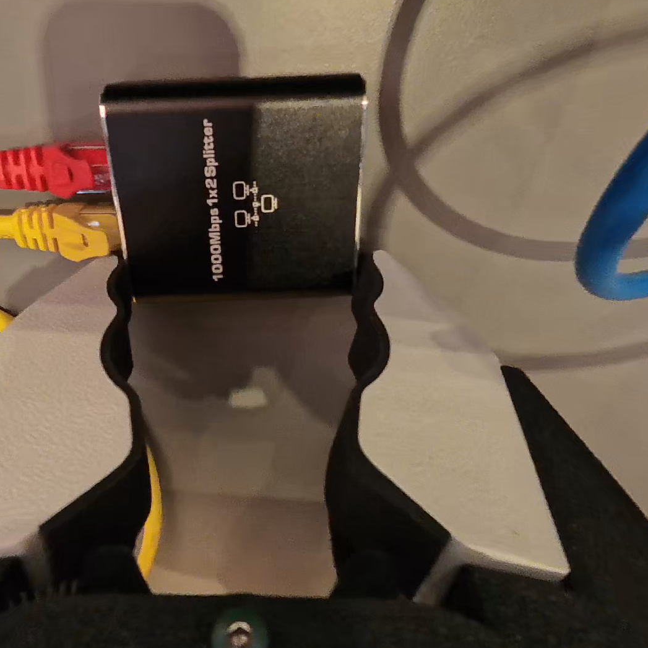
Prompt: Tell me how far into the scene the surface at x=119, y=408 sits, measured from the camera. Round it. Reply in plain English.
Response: The distance between the camera and the surface at x=119, y=408 comes out to 8 centimeters.

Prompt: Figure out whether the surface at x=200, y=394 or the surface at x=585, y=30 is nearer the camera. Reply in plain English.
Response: In this photo, of the surface at x=585, y=30 and the surface at x=200, y=394, the one closer to the camera is the surface at x=585, y=30.

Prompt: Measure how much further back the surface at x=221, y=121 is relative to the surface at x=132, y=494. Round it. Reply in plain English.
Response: The distance from the camera to the surface at x=221, y=121 exceeds that to the surface at x=132, y=494 by 3 centimeters.

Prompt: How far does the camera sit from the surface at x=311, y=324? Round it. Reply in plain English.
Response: The distance between the lens and the surface at x=311, y=324 is 16 centimeters.

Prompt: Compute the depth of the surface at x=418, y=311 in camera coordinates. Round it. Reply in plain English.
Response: Measured from the camera, the surface at x=418, y=311 is 11 centimeters away.

